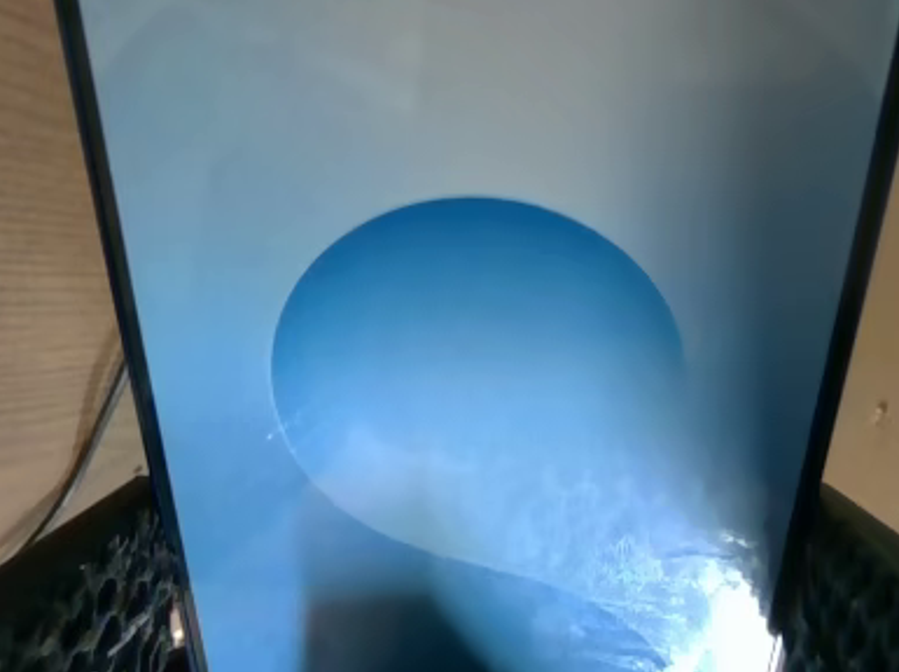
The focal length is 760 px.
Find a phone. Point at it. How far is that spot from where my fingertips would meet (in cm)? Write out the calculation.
Where the fingertips would meet: at (481, 523), depth ≈ 9.5 cm
Phone: at (491, 106), depth ≈ 7.5 cm
Forward = object depth - fingertip depth = 7.5 - 9.5 = -2.0 cm
Right of the fingertips ≈ 0.1 cm
Down from the fingertips ≈ -4.8 cm
Straight-line distance = sqrt(forward^2 + right^2 + down^2) = sqrt((-2.0)^2 + 0.1^2 + (-4.8)^2) = 5.2 cm
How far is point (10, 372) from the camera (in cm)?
25.2
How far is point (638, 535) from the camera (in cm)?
9.2
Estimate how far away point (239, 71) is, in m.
0.075
